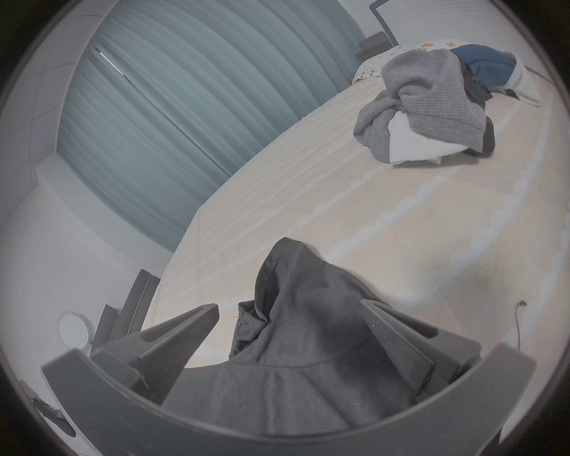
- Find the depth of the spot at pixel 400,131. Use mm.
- 142 mm
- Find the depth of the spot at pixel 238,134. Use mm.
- 1119 mm
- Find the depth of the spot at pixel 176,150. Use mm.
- 1147 mm
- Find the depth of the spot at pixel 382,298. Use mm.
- 105 mm
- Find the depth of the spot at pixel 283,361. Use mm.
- 112 mm
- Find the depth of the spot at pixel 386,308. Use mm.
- 71 mm
